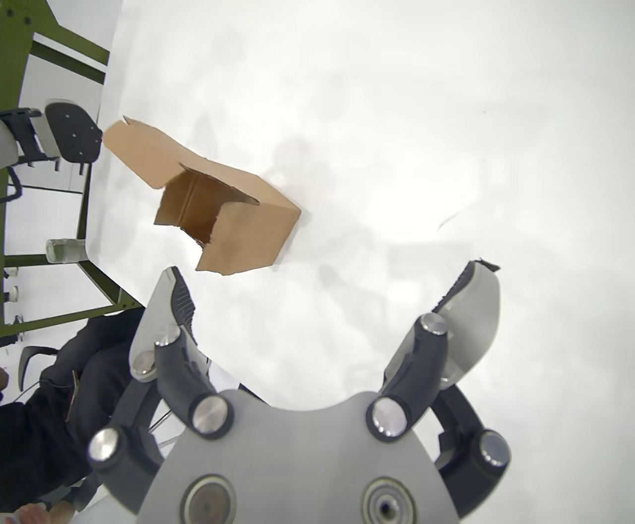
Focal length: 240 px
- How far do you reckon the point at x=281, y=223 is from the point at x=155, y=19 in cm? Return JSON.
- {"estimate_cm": 43.2}
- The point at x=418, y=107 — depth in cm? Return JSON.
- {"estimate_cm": 21.8}
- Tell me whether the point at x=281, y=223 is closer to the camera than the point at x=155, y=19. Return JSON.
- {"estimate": true}
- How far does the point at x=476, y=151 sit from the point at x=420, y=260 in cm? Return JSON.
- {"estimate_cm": 10.9}
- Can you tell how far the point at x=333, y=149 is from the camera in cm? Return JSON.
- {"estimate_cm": 26.0}
